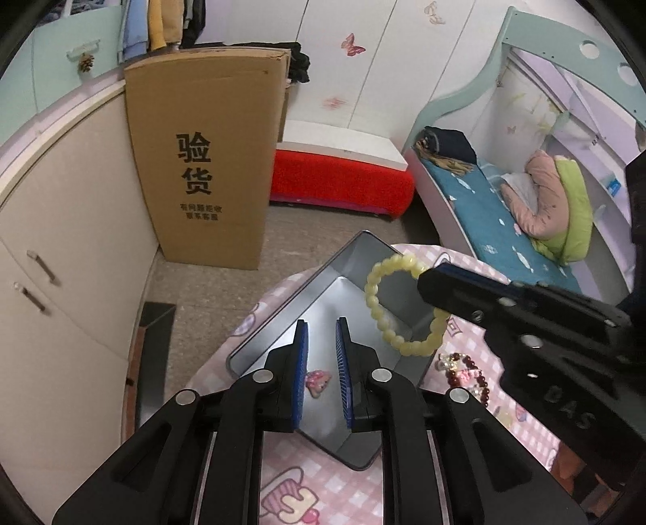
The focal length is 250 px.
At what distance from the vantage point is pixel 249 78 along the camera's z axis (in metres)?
0.442

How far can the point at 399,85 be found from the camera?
1.033 meters

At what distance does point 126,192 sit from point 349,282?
29.63 inches

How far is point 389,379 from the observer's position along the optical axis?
0.242ft

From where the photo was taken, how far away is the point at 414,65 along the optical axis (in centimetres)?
92.1

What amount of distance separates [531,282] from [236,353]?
1228 mm

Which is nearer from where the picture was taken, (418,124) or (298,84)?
(298,84)

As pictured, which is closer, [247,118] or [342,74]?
[247,118]

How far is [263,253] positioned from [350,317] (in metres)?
0.952

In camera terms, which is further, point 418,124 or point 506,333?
point 418,124

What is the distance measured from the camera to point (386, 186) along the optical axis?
119.4 centimetres

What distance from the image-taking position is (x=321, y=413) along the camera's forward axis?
0.540ft

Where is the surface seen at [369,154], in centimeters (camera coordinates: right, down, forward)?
(24.4, -55.5, 110.2)

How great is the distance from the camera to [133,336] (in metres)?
0.717

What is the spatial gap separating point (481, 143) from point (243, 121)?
5.204 feet

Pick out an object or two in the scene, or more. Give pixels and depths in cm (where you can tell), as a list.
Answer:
- grey metal tin (283,335)
- yellow bead bracelet (400,307)
- pink checked worktop (339,501)
- small pink charm (318,383): 17.5 cm

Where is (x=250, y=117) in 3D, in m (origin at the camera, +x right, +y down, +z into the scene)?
(-0.174, -0.386, 0.537)

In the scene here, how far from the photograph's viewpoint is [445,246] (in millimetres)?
1021
